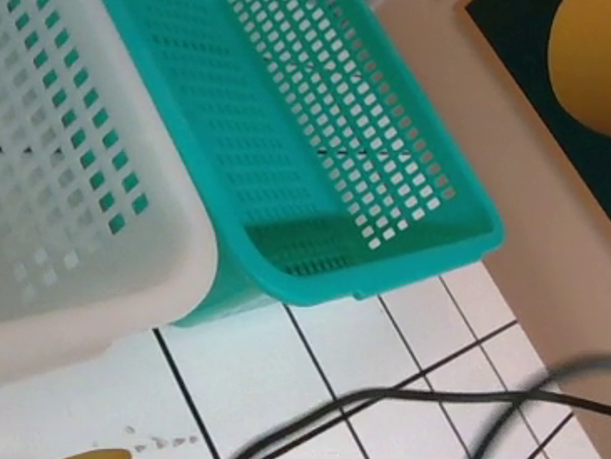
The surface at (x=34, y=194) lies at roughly 293 mm from the camera.
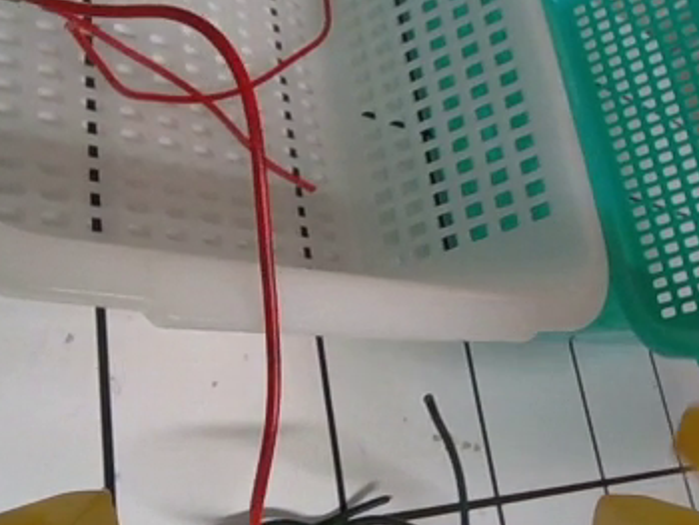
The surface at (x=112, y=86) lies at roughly 303 mm from the camera.
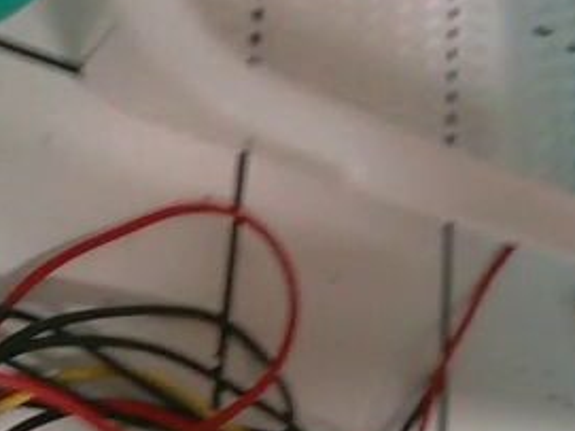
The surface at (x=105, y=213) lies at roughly 251 mm from the camera.
